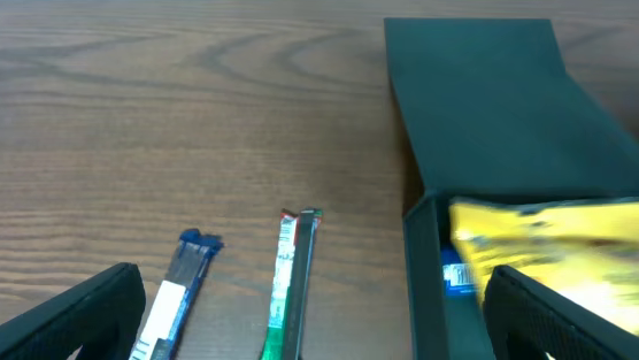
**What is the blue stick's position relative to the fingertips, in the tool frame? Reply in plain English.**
The displacement from the fingertips to the blue stick in the end-effector frame is 11.2cm left, 16.7cm down and 15.7cm forward.

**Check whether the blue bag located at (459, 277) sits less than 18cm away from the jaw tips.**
No

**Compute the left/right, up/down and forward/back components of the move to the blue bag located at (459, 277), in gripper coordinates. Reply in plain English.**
Using the gripper's own axes, the move from the fingertips to the blue bag located at (459, 277) is 11.8cm right, 14.6cm down and 15.1cm forward.

